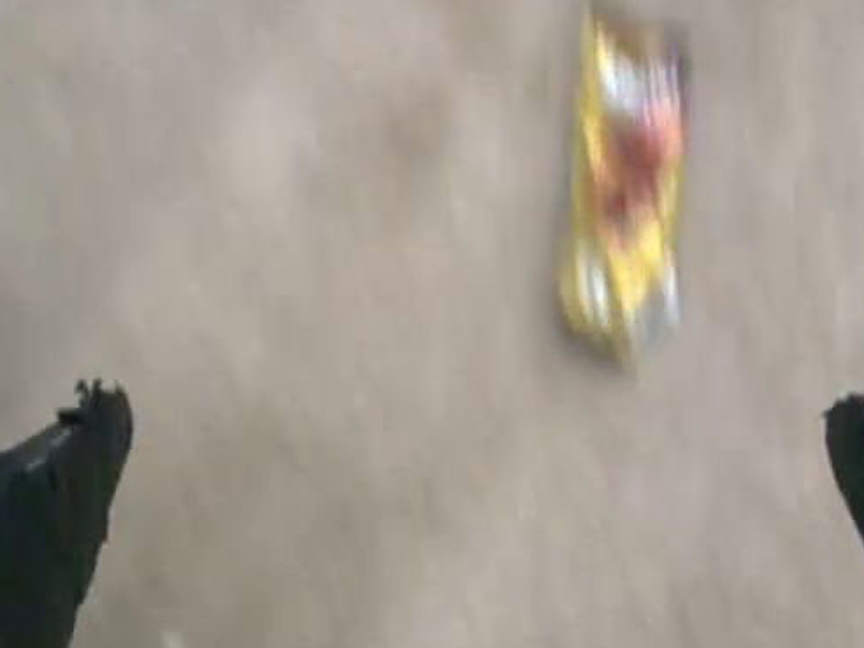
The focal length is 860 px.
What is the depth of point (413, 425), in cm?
46.2
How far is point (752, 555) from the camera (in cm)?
42.9
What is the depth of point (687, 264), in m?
0.502
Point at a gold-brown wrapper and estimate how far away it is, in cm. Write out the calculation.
Pixel: (624, 199)
Endpoints: (611, 358), (642, 19)
Span in the image = sqrt((642 - 611)^2 + (358 - 19)^2) = 340 px
Physical span: about 20.4 cm
Depth = focal length * physical span / span in the image = 860 * 20.4 / 340 = 51.6 cm
